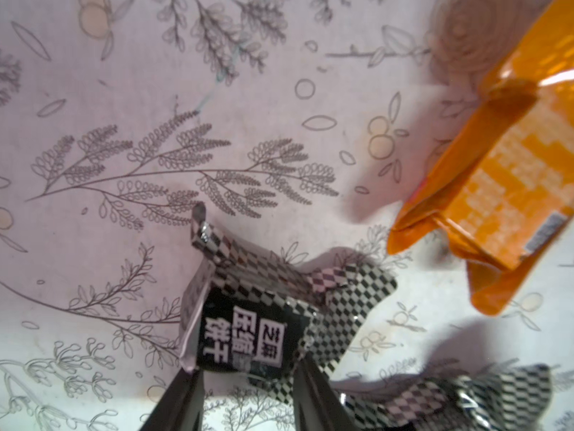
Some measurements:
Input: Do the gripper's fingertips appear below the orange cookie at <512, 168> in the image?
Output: Yes.
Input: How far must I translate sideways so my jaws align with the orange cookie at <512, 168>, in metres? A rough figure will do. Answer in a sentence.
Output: The off-center distance of the orange cookie at <512, 168> from the gripper centerline is 0.07 metres right.
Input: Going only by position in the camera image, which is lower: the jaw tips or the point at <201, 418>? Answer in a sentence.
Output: The point at <201, 418> is lower in the camera image.
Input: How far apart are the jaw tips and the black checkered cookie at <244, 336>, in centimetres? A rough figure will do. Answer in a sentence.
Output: The separation between the fingertips and the black checkered cookie at <244, 336> measures 3 centimetres.
